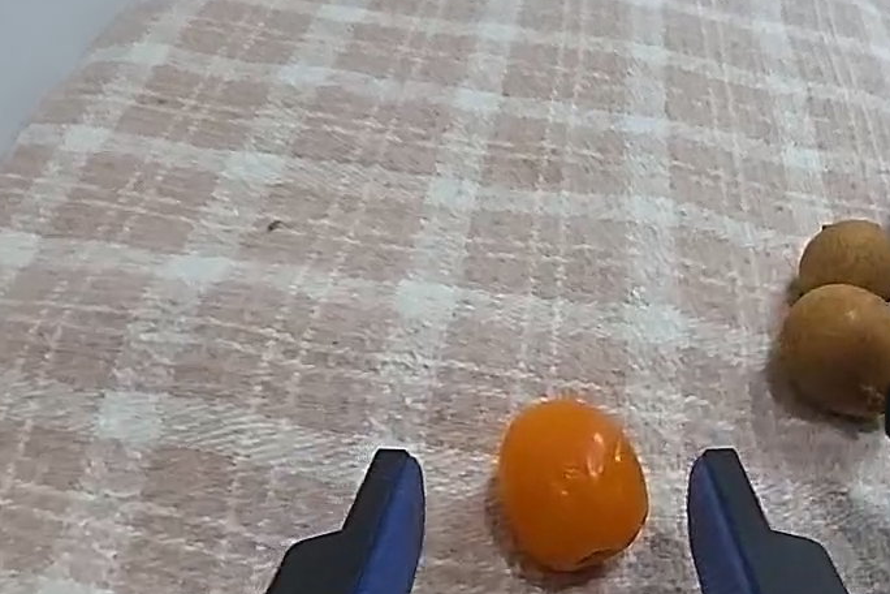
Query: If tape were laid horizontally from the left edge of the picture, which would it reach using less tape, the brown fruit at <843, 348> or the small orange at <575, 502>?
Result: The small orange
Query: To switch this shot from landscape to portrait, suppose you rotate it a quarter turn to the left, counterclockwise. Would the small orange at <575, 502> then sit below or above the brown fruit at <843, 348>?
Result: Below
